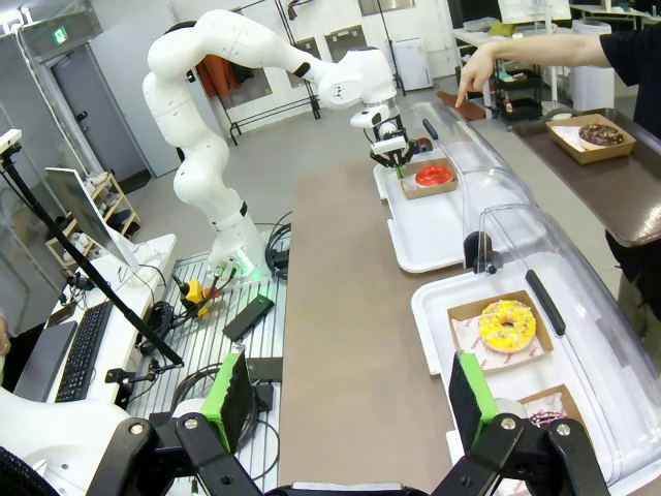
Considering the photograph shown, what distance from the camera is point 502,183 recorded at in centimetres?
60.0

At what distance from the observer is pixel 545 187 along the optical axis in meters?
2.10

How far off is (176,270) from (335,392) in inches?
34.54

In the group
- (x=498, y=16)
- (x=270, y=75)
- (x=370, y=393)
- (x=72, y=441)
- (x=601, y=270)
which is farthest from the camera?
(x=270, y=75)

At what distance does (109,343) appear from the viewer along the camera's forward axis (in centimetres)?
94.4

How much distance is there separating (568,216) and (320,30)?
319.7 cm

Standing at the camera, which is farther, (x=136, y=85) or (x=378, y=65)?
(x=136, y=85)

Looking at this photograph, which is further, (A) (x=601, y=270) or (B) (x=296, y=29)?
(B) (x=296, y=29)

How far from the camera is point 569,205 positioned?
192.9 centimetres

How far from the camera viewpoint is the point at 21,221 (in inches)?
89.59

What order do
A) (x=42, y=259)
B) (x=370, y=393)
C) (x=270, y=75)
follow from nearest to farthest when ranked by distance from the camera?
1. (x=370, y=393)
2. (x=42, y=259)
3. (x=270, y=75)

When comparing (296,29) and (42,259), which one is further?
(296,29)

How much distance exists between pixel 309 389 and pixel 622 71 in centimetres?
81.0

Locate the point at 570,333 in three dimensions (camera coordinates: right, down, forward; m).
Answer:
(0.385, 0.125, 0.507)

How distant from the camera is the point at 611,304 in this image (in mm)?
497

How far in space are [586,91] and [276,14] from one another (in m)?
3.15

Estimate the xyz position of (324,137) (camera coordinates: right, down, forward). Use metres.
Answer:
(-0.061, -1.126, 3.457)

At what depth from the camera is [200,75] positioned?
3.67 metres

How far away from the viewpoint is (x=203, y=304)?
1014 mm

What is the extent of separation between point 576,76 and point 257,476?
3.46m

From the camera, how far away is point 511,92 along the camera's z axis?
2812 mm

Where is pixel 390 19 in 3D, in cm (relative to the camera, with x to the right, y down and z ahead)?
(66.4, -262.8, 354.3)

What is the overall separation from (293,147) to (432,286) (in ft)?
10.22
